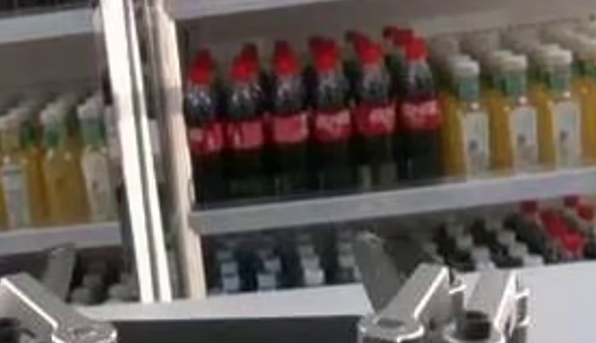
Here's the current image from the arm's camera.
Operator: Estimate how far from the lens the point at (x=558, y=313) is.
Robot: 0.591 metres
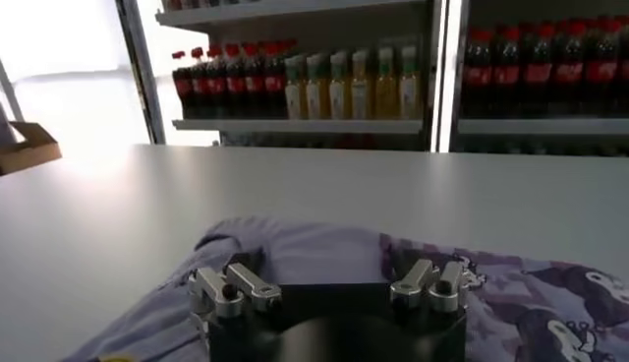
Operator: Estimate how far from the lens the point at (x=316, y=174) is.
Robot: 0.427 metres
